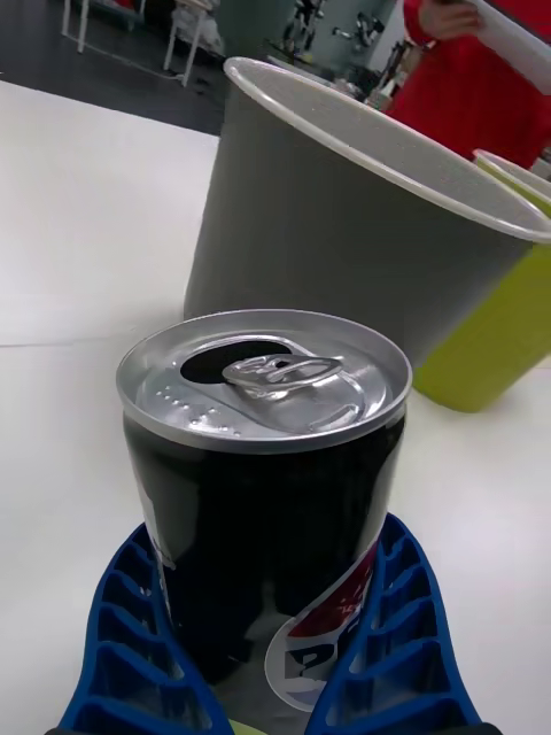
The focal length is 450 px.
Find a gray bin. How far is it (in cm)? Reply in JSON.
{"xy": [297, 192], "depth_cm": 20.0}
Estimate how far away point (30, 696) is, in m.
0.198
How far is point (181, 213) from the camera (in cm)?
61.8
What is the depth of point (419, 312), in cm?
23.2
